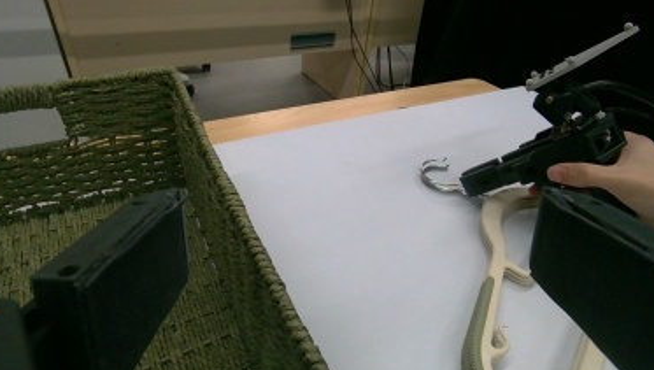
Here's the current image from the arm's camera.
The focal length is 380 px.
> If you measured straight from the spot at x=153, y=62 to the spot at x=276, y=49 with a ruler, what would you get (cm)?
46.9 centimeters.
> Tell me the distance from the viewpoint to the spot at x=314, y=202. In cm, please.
38.4 centimeters.
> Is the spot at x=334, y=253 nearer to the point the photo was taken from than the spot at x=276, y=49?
Yep.
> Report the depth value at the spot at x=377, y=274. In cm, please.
31.7 centimeters.
